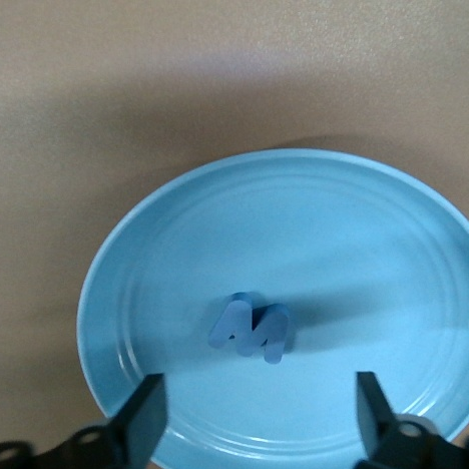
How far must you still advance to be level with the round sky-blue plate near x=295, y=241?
The round sky-blue plate near x=295, y=241 is 0.020m ahead.

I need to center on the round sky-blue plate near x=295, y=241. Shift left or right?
right

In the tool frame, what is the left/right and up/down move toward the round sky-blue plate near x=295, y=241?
Move 0.015m to the right and 0.058m up.

